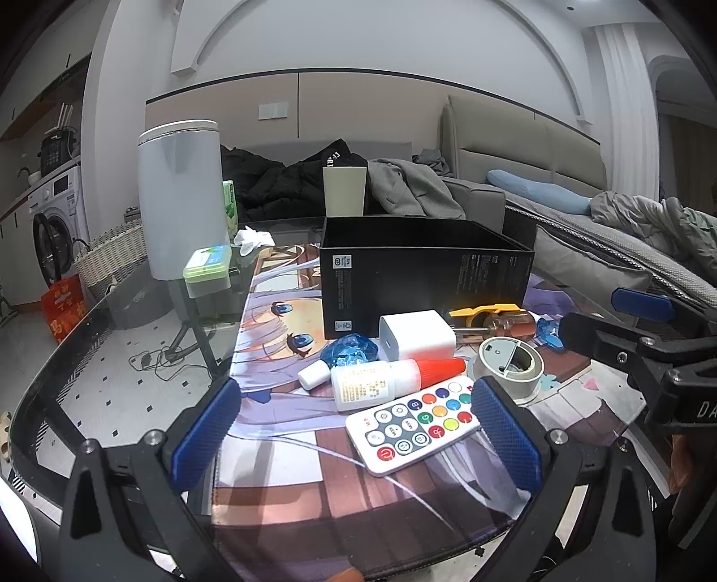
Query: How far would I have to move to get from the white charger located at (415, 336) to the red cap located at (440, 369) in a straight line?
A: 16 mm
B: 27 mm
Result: B
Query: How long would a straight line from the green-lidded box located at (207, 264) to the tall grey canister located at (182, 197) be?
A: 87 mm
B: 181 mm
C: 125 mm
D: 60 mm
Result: C
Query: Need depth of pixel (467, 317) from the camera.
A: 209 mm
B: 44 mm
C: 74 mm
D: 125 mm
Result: A
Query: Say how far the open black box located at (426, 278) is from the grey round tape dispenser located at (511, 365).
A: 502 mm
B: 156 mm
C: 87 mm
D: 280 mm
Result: C
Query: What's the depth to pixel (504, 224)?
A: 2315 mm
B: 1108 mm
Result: B
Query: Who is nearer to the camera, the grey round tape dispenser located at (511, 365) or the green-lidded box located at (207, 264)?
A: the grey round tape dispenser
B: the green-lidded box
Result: A
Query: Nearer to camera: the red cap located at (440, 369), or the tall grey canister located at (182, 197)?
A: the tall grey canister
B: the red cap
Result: B
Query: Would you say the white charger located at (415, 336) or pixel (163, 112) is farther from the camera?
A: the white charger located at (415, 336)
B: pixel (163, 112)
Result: B
